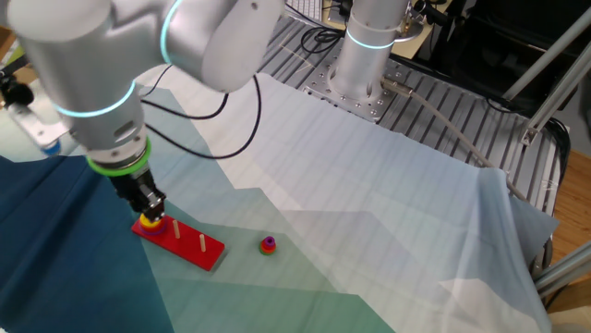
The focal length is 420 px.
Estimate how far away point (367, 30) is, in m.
0.99
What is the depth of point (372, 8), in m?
0.94
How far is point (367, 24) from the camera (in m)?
0.98
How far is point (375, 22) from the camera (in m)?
0.96
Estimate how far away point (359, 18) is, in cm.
98.2
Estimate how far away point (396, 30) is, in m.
1.00
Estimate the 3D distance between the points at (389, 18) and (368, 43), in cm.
7.8
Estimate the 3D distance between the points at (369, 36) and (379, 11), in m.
0.07
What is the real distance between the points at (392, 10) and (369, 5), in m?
0.05
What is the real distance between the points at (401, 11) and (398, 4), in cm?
2.9
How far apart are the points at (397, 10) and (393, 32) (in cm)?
6.5
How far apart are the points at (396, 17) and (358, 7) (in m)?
0.09
